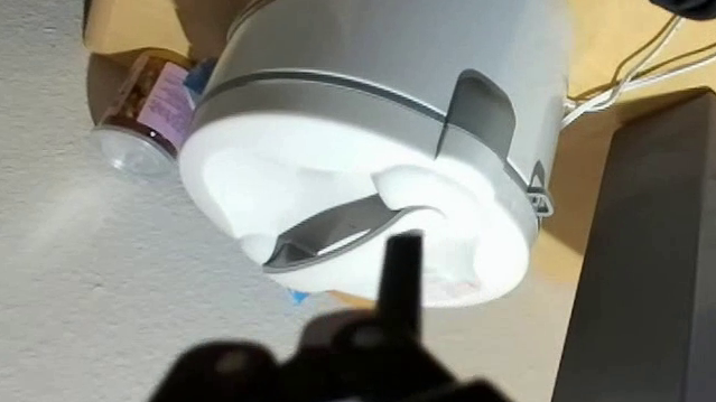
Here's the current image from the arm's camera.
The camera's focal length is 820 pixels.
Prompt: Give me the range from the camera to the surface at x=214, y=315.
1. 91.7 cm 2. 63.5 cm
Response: 1

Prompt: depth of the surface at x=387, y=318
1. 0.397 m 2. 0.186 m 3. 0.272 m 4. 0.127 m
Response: 4

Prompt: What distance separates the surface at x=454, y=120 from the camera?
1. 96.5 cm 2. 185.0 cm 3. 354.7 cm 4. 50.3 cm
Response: 4

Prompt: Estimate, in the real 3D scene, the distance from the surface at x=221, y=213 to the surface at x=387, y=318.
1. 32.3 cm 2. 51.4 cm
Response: 2

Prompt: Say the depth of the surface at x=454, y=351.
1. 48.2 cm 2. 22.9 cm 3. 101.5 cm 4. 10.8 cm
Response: 3

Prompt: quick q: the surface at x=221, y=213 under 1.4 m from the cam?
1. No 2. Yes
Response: 2

